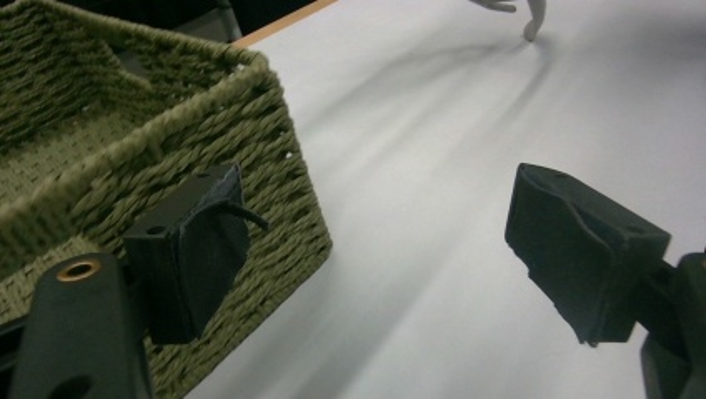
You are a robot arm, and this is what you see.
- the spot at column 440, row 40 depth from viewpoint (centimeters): 42
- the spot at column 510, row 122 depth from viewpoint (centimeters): 28
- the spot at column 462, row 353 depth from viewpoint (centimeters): 17
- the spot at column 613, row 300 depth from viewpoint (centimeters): 7
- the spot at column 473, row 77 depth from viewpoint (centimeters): 35
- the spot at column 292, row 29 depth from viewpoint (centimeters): 53
